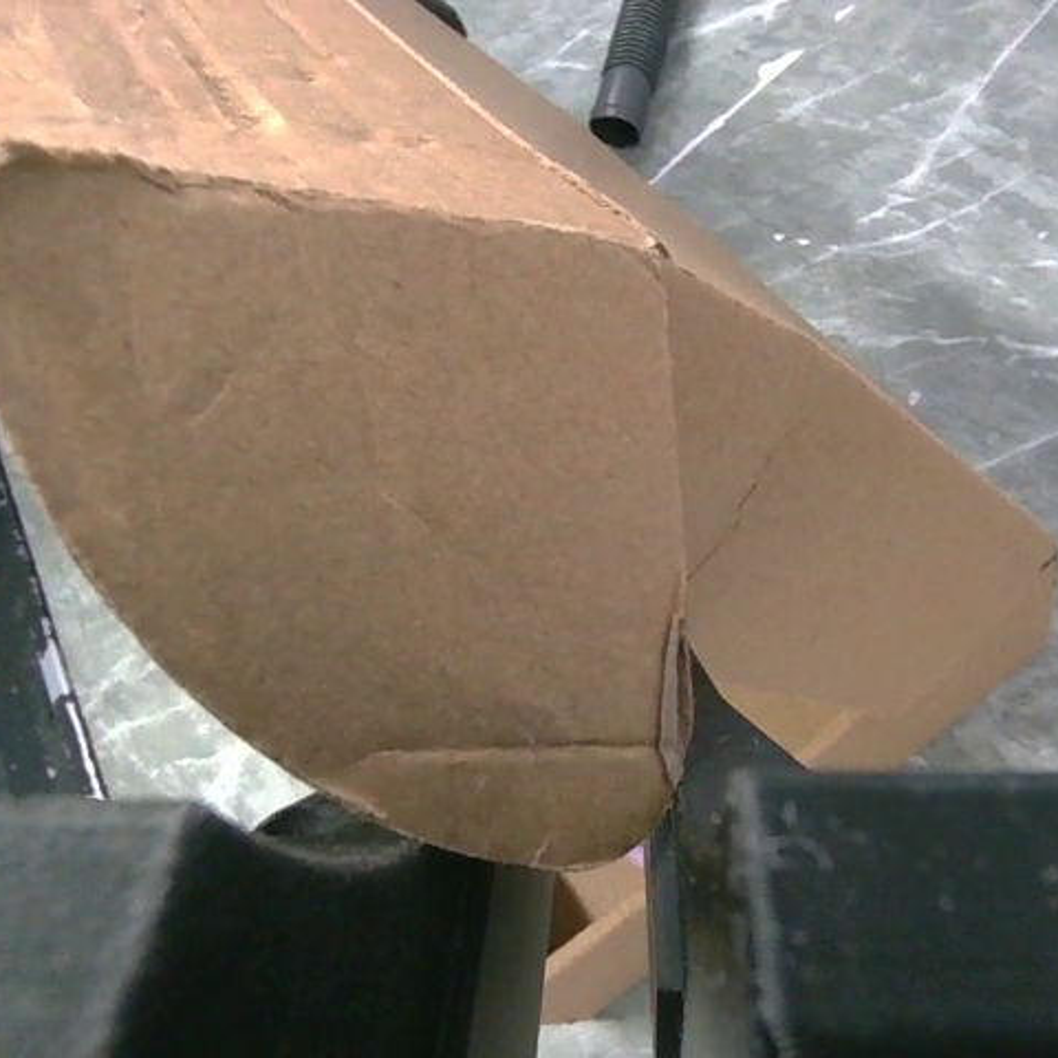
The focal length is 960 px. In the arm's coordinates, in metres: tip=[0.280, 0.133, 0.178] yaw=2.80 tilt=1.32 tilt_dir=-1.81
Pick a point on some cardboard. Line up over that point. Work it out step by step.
Cardboard: at (452, 452)
Where the gripper would land: (828, 802)
Offset right in the image ≈ 0.025 m, after correcting for the viewing angle (in raw pixels, the point is left of the landing spot)
Offset up in the image ≈ -0.013 m, after correcting for the viewing angle (in raw pixels, the point is above the landing spot)
Image right, in the arm's axes = (cos(yaw), sin(yaw)) = (cos(2.80), sin(2.80)) = (-0.942, 0.335)
Image up, in the arm's axes = (-sin(yaw), cos(yaw)) = (-0.335, -0.942)
Move = offset right × image right + offset up × image up = 0.025 × (-0.942, 0.335) + (-0.013) × (-0.335, -0.942) = (-0.019, 0.021) m
New position = tip + move = (0.280, 0.133) + (-0.019, 0.021) = (0.261, 0.154) m
Length of the move = √((-0.019)² + 0.021²) = 0.028 m
Lined up before moving (within 0.02 m)? 0.028 ≥ 0.02, so no
